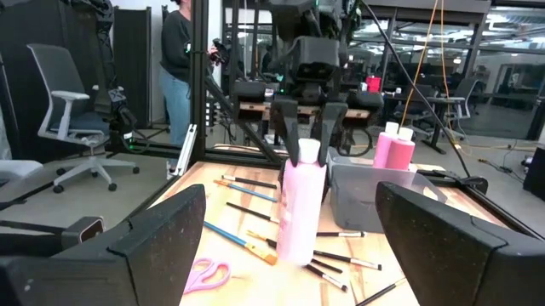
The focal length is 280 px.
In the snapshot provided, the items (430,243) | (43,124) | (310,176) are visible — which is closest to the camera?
(430,243)

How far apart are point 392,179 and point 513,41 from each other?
5.319m

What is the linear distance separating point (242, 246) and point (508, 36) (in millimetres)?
5630

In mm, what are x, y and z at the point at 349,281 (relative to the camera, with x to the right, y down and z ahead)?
(109, 182, 391)

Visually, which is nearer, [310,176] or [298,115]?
[310,176]

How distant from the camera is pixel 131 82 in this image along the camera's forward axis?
3558 mm

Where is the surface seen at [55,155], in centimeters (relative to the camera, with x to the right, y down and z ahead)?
(-213.1, 2.7, 270.9)

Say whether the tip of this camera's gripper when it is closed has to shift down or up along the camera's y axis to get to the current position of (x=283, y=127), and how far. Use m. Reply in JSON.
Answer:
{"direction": "up", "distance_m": 0.050}

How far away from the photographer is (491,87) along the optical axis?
4444 millimetres

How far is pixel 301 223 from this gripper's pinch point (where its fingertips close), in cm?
23.4

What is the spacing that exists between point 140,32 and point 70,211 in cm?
243.6

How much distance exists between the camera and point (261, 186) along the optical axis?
671mm

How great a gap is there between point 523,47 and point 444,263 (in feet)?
19.314

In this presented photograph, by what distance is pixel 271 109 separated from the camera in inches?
13.20

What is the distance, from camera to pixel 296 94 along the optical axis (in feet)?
1.122

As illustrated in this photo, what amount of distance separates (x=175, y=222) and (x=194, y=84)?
705 mm

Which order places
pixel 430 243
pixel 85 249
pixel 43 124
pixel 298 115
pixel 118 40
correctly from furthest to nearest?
1. pixel 118 40
2. pixel 43 124
3. pixel 298 115
4. pixel 430 243
5. pixel 85 249

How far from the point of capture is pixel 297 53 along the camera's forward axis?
1.036 feet

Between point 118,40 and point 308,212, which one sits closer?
point 308,212

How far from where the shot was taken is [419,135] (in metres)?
4.551

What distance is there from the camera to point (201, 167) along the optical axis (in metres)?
0.762

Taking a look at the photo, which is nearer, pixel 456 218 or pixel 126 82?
pixel 456 218

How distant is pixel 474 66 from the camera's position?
4.407 meters

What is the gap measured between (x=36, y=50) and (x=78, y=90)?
0.407 metres

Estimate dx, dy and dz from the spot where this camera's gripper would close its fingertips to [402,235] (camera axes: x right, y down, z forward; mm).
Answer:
(35, 11, -11)

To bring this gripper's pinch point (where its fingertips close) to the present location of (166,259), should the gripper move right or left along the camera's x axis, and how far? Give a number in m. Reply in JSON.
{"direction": "left", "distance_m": 0.040}

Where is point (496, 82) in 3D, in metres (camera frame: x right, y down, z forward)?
(3.602, -1.131, 4.417)
